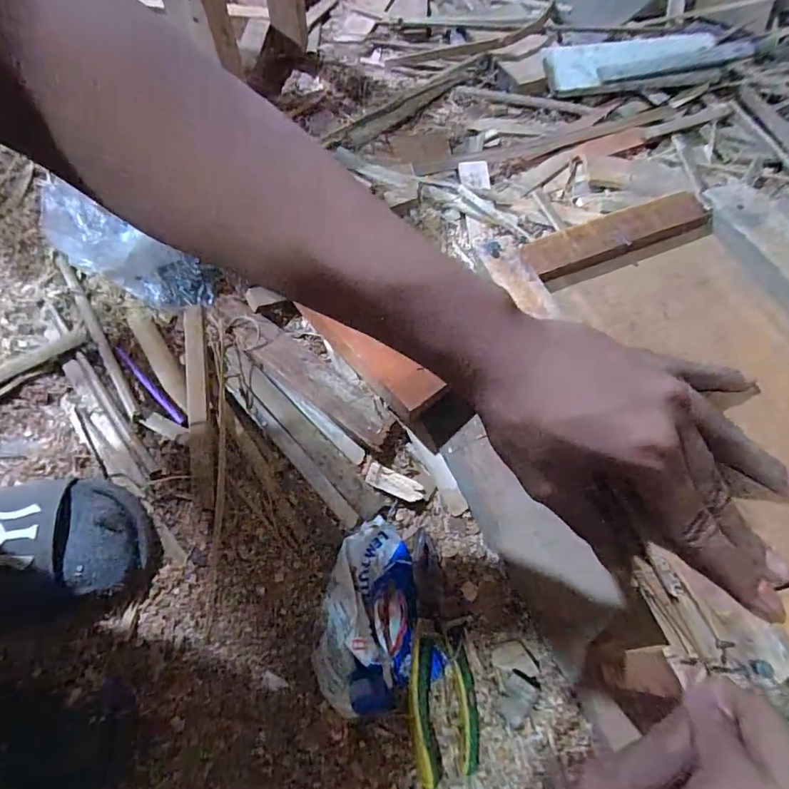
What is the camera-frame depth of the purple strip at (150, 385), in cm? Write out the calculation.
Opposite edges: (115, 346), (185, 425)
True size parallel to the image plane: about 10.9 cm
Size in pixels = sqrt((185 - 115)^2 + (425 - 346)^2) = 106 px
Focal length: about 470 px
Distance from the camera = focal length * true size / size in pixels = 470 * 10.9 / 106 = 48.3 cm
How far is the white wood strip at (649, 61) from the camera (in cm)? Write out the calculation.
Opposite edges: (545, 73), (756, 50)
True size parallel to the image plane: about 32.4 cm
Size in pixels = sqrt((756 - 545)^2 + (73 - 50)^2) = 212 px
Distance from the camera = focal length * true size / size in pixels = 470 * 32.4 / 212 = 71.8 cm
